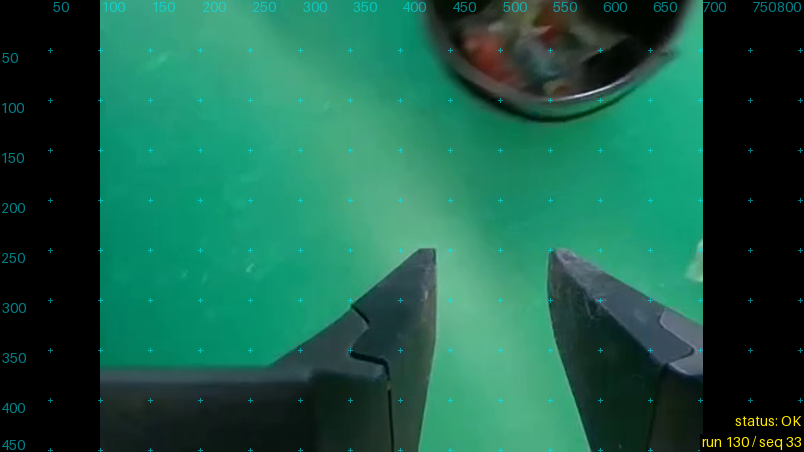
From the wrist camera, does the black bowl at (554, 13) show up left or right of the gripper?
Right.

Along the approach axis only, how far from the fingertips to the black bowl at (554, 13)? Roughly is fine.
259 millimetres.

